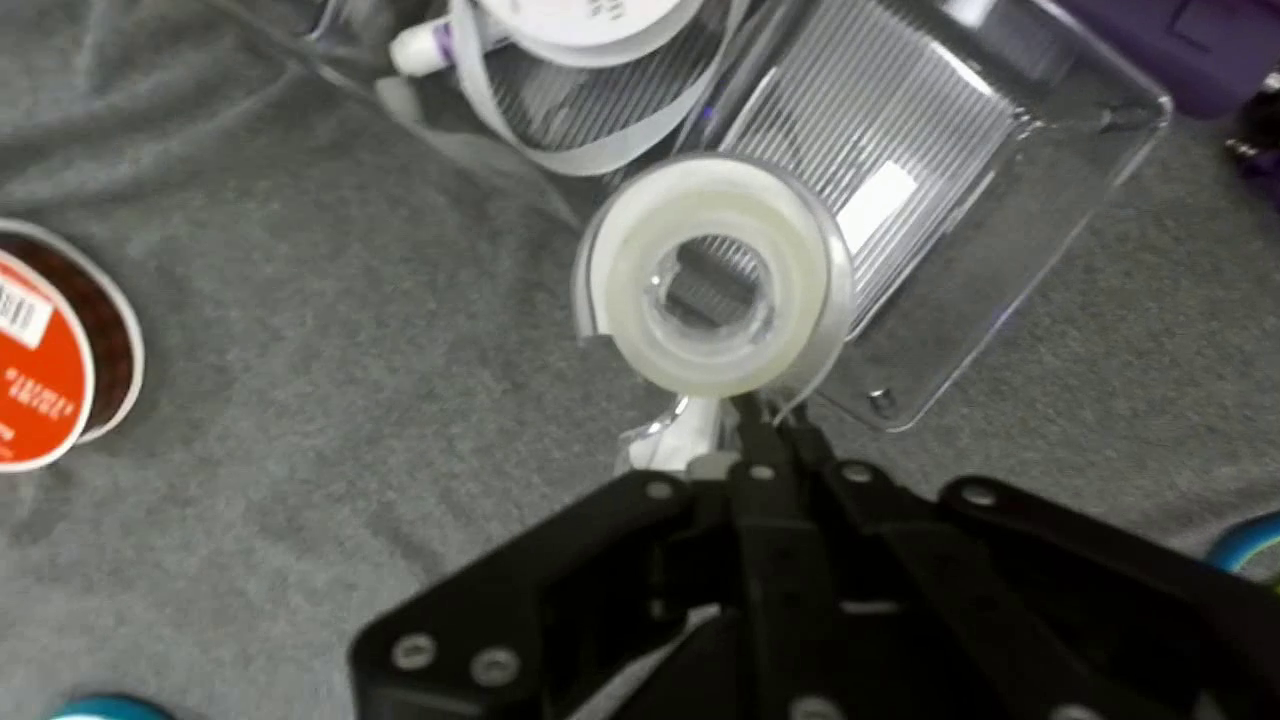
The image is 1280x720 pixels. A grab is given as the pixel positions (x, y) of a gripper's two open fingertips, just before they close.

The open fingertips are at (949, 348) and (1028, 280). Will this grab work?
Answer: No

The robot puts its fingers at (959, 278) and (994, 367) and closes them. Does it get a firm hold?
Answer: Yes

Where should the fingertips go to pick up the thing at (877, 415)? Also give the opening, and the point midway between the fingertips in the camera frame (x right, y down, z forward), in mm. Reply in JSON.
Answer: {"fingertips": [[934, 297], [991, 353]], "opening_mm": 31, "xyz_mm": [115, -14, 260]}

